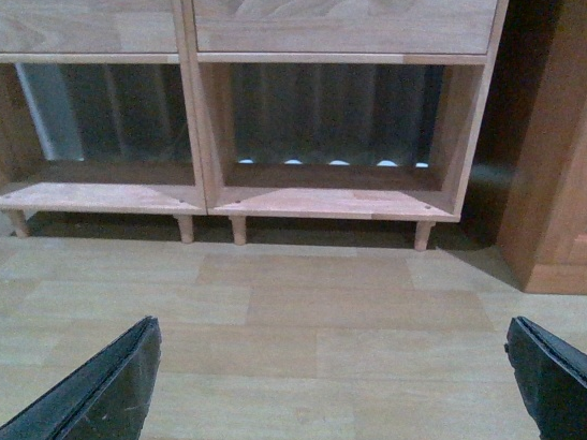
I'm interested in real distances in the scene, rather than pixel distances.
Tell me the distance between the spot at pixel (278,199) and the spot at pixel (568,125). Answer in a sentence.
The spot at pixel (278,199) and the spot at pixel (568,125) sit about 64.1 centimetres from each other.

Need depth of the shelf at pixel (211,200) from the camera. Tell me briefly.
The depth of the shelf at pixel (211,200) is 106.1 centimetres.

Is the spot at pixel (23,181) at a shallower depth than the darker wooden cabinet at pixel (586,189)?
No.

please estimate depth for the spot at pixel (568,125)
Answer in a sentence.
Relative to the camera, the spot at pixel (568,125) sits at a depth of 80.0 centimetres.

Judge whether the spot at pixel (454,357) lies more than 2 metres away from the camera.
No.

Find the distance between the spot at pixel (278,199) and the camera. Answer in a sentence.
The distance from the camera to the spot at pixel (278,199) is 109.6 centimetres.

